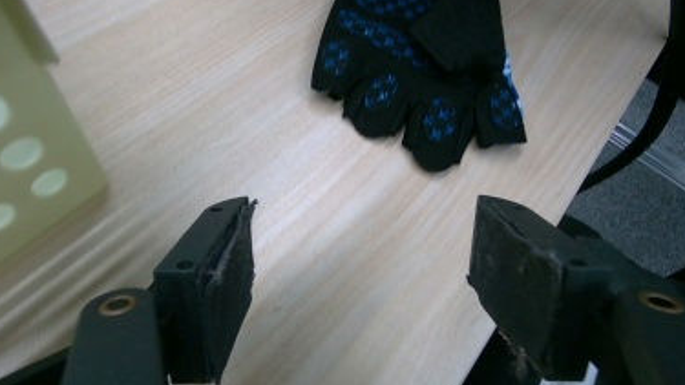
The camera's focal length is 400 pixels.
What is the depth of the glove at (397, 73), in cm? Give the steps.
Real span ≈ 8.7 cm
Opposite edges: (313, 73), (508, 73)
Span in the image = 508 - 313 = 195 px
Distance from the camera = focal length × real span / span in the image = 400 × 8.7 / 195 = 17.8 cm
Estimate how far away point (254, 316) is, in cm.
12.2
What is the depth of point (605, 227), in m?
1.086
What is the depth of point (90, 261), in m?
0.121
